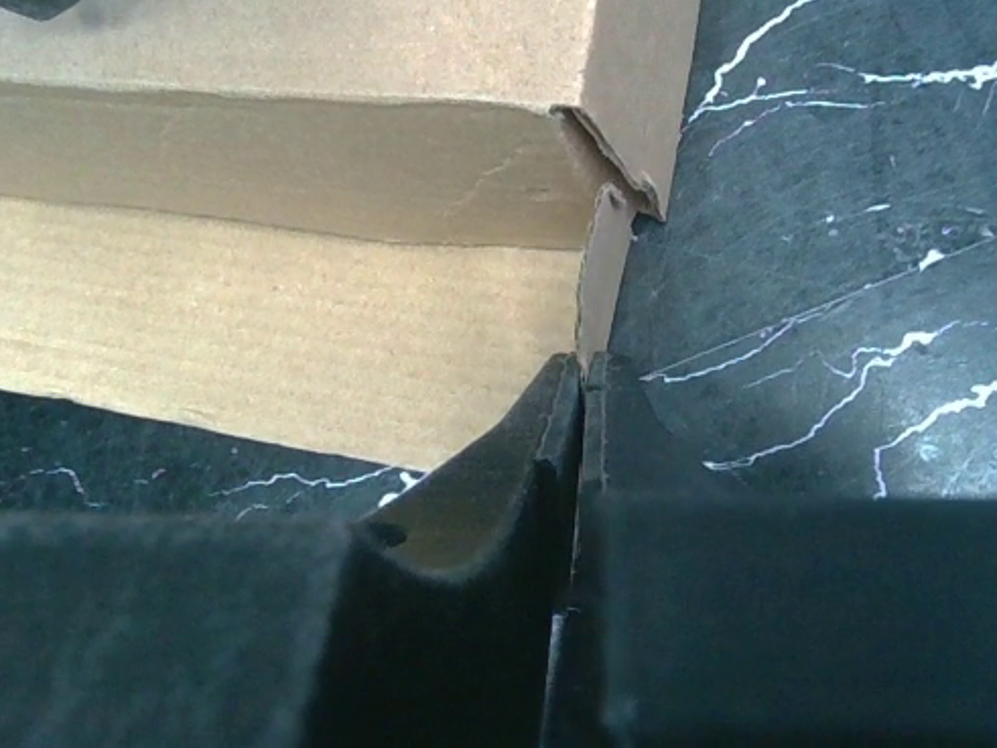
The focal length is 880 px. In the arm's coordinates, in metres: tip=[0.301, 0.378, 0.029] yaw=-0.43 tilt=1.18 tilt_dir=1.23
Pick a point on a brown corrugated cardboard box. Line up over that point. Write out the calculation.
Brown corrugated cardboard box: pixel (366, 55)
Where the gripper would land: (592, 380)
Offset right in the image ≈ -0.019 m
Offset up in the image ≈ 0.036 m
Image right, in the arm's axes = (cos(yaw), sin(yaw)) = (cos(-0.43), sin(-0.43)) = (0.909, -0.417)
Image up, in the arm's axes = (-sin(yaw), cos(yaw)) = (0.417, 0.909)
Move = offset right · image right + offset up · image up = -0.019 · (0.909, -0.417) + 0.036 · (0.417, 0.909) = (-0.002, 0.041) m
New position = tip + move = (0.301, 0.378) + (-0.002, 0.041) = (0.299, 0.419) m
Distance to move = √((-0.002)² + 0.041²) = 0.041 m
Lined up to begin with (within 0.02 m)? 0.041 ≥ 0.02, so no
